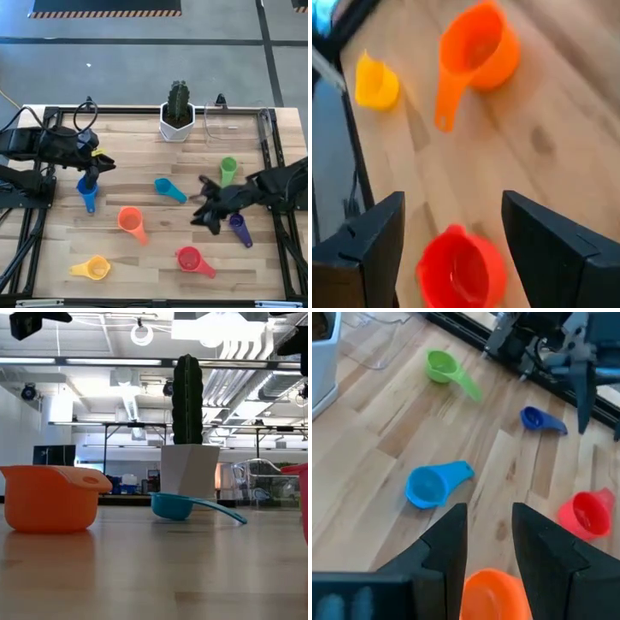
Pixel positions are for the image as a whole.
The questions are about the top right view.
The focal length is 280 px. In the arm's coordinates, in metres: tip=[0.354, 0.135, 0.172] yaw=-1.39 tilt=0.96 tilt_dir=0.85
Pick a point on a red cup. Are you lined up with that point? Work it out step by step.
Red cup: pixel (461, 270)
Where the gripper would land if lowered straight down: (582, 229)
Error right in the image ≈ -0.121 m
Error up in the image ≈ -0.037 m
Image right, in the arm's axes = (cos(yaw), sin(yaw)) = (cos(-1.39), sin(-1.39)) = (0.180, -0.984)
Image up, in the arm's axes = (-sin(yaw), cos(yaw)) = (0.984, 0.180)
Move = error right · image right + error up · image up = -0.121 · (0.180, -0.984) + (-0.037) · (0.984, 0.180) = (-0.058, 0.112) m
Target = tip + move = (0.354, 0.135) + (-0.058, 0.112) = (0.296, 0.247) m
Distance to move = √((-0.058)² + 0.112²) = 0.126 m
Lined up (within 0.02 m)? 0.126 ≥ 0.02, so no
